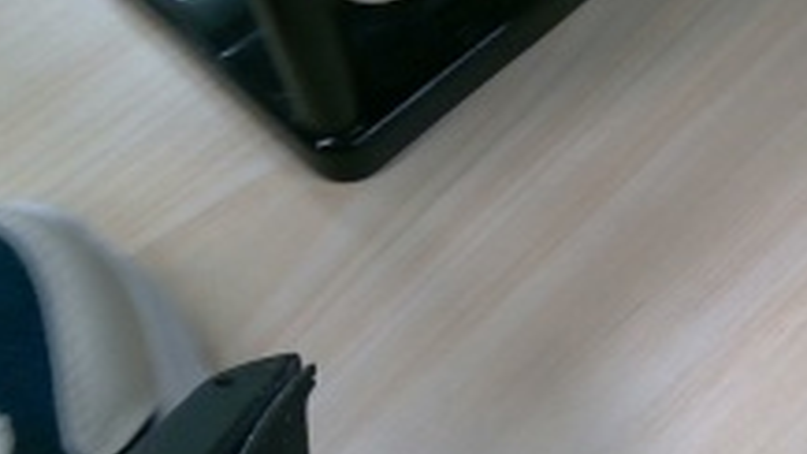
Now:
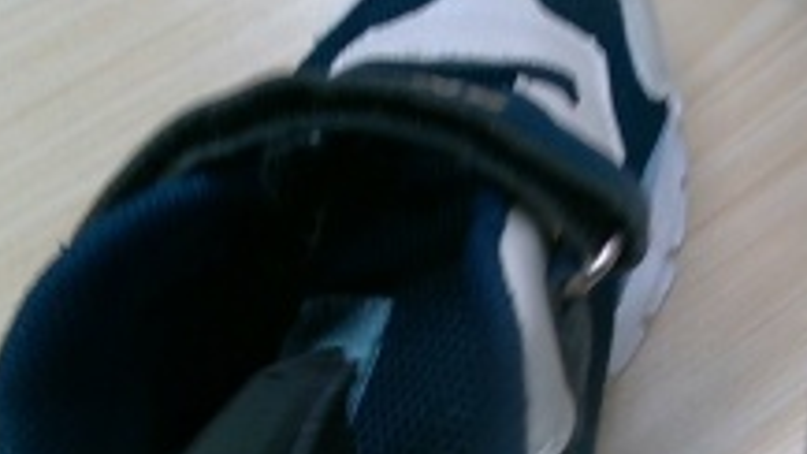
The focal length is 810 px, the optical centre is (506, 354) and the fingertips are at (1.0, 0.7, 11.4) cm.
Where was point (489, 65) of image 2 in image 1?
out of view
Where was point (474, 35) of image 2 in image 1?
out of view
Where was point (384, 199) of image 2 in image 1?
out of view
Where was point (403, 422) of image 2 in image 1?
out of view
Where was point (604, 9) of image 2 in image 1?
[29, 365]
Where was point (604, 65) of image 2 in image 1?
out of view
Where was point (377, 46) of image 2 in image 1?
out of view
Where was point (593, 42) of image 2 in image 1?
out of view
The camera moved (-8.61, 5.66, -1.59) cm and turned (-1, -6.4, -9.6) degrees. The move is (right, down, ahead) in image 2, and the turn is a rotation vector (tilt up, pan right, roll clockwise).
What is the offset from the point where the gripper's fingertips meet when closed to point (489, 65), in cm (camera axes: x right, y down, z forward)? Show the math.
In image 1: out of view, so can't triangulate
Depth by eye ≈ 13.5 cm
Right of the camera = (x - centre x) × depth / focal length = (489 - 506) × 13.5 / 810 = -0.3 cm
Down from the camera = (y - centre y) × depth / focal length = (65 - 354) × 13.5 / 810 = -4.8 cm
Offset = (right, down, depth) - fingertips = (-0.3, -4.8, 13.5) - (1.0, 0.7, 11.4) = (-1.3, -5.5, 2.1) cm
Between the fingers? no
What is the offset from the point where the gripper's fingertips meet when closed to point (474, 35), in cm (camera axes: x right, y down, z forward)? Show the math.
In image 1: out of view, so can't triangulate
Depth by eye ≈ 15.1 cm
Right of the camera = (x - centre x) × depth / focal length = (474 - 506) × 15.1 / 810 = -0.6 cm
Down from the camera = (y - centre y) × depth / focal length = (35 - 354) × 15.1 / 810 = -5.9 cm
Offset = (right, down, depth) - fingertips = (-0.6, -5.9, 15.1) - (1.0, 0.7, 11.4) = (-1.6, -6.6, 3.7) cm
Between the fingers? no
